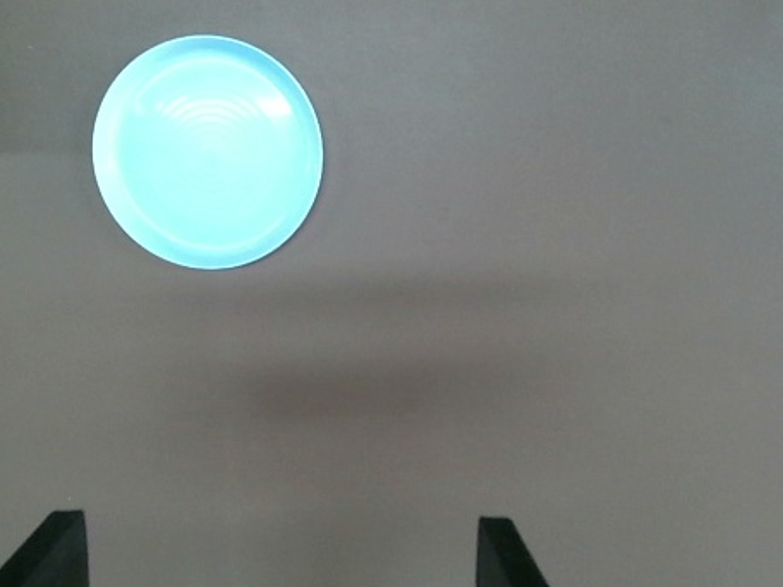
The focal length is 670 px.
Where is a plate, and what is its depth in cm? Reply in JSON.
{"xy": [208, 150], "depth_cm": 54.7}
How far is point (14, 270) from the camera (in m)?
0.57
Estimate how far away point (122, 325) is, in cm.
58.3
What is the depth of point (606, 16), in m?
0.53
